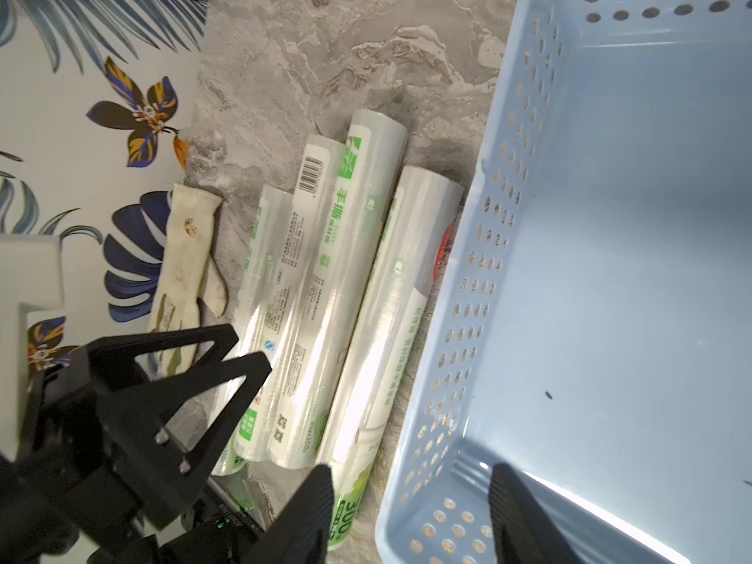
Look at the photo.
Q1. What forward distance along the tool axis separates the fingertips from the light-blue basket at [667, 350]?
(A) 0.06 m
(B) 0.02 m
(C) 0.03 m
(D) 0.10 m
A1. D

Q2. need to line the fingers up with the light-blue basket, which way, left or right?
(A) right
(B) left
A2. A

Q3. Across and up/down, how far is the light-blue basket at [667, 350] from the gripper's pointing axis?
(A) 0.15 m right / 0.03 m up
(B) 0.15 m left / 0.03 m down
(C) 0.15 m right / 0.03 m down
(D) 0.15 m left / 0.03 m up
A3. C

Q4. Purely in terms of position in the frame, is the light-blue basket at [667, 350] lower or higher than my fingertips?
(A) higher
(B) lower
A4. A

